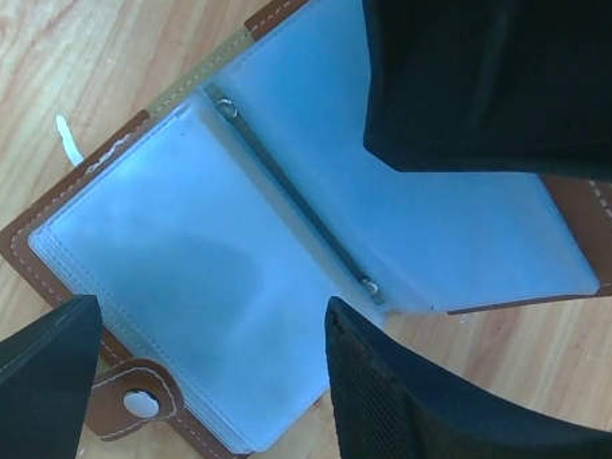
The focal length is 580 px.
The along-axis distance from the fingertips to the card holder at x=232, y=217 works out to 2.7 centimetres.
The sideways correction needed to align the end effector with the card holder at x=232, y=217 is 0.7 centimetres to the right.
